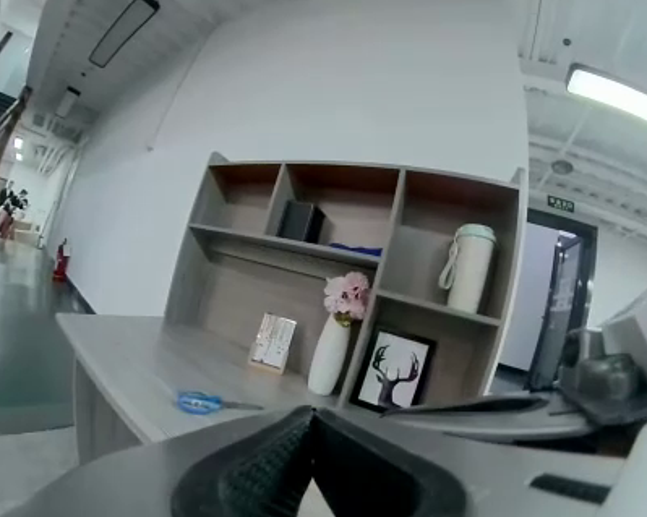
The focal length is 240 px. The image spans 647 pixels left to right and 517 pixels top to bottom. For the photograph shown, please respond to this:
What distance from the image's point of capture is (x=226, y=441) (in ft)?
0.20

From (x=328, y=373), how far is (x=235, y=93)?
1.35m

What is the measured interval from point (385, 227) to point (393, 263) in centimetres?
10.0

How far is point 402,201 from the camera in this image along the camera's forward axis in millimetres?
575

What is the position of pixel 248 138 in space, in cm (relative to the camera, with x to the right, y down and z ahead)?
(-30.8, -51.6, 97.3)

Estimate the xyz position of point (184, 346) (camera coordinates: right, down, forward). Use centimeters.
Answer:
(-37.1, 22.8, 56.3)

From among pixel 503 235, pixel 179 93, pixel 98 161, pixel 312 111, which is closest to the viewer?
pixel 503 235

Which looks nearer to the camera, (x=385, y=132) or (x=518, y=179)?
(x=518, y=179)

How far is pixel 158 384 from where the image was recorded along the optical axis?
13.49 inches

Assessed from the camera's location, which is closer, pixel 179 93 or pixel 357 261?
pixel 357 261

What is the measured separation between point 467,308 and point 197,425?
54.0 cm

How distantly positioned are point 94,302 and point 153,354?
5.211 ft

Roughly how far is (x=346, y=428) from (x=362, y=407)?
0.53m

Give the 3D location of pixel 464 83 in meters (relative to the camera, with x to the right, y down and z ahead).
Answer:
(0.455, -0.573, 0.663)

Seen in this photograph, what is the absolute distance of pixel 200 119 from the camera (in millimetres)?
1198

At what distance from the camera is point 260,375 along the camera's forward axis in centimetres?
54.5

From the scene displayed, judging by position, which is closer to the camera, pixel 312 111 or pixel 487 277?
pixel 487 277

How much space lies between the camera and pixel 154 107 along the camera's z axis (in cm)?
156.0

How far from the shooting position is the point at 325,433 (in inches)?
3.36

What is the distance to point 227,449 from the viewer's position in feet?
0.18

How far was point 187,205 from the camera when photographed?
3.481ft

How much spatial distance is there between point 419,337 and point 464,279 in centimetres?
17.2

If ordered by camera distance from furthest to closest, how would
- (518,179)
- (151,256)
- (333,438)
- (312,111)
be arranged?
(151,256), (312,111), (518,179), (333,438)
